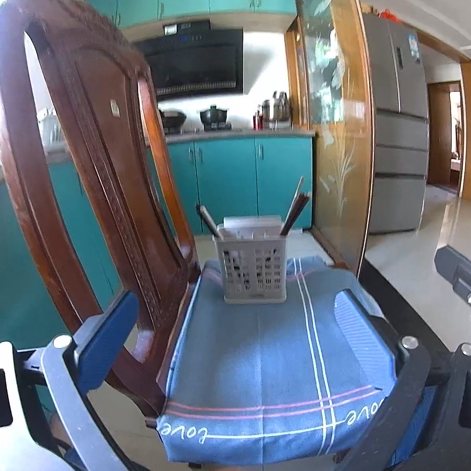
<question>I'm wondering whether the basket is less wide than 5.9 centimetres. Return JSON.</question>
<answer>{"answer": false}</answer>
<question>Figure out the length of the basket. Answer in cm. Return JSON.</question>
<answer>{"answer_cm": 18.3}</answer>
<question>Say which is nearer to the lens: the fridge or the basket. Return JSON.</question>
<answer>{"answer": "basket"}</answer>
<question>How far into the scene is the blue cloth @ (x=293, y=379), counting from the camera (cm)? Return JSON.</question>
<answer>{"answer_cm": 30.2}</answer>
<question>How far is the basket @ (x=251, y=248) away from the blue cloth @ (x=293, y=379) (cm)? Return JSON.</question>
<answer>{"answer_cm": 24.5}</answer>
